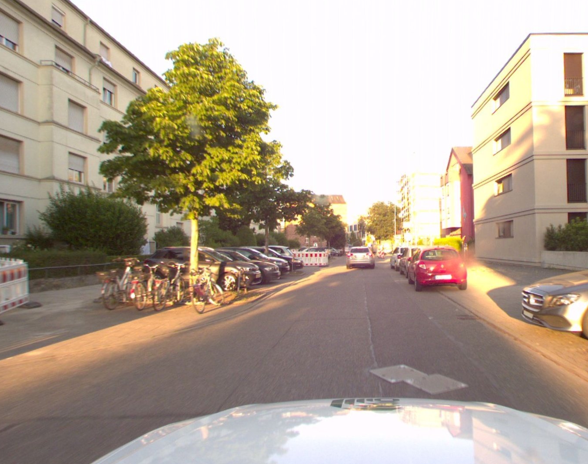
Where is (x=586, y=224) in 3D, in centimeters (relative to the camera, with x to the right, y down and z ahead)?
(1296, -35, 1676)

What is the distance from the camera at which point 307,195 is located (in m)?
23.6

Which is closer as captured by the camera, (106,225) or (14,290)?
(14,290)

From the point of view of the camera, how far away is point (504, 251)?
85.3 feet

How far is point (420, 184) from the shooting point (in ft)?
214

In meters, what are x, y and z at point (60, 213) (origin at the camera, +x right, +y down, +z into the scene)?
(-10.95, -0.86, 22.48)

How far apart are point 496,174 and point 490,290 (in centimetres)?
1725

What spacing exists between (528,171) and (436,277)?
1315 centimetres

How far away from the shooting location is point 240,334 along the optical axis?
7.90 m

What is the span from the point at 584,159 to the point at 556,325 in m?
19.8

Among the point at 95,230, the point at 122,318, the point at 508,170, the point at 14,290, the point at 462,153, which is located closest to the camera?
the point at 122,318

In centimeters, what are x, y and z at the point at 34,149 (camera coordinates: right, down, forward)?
(-1321, -425, 2468)

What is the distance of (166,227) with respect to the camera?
39.6 m

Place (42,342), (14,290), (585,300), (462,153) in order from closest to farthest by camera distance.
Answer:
(585,300)
(42,342)
(14,290)
(462,153)

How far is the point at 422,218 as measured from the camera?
6619 cm

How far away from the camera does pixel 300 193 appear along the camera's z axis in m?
23.2

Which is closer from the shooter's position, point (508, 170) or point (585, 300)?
point (585, 300)

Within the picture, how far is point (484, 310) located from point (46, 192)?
23362 mm

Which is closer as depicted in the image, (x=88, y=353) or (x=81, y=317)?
(x=88, y=353)

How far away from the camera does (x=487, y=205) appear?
29.5m

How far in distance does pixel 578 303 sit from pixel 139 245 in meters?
22.7

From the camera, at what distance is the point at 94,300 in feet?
41.6

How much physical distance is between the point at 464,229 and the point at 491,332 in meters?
44.2
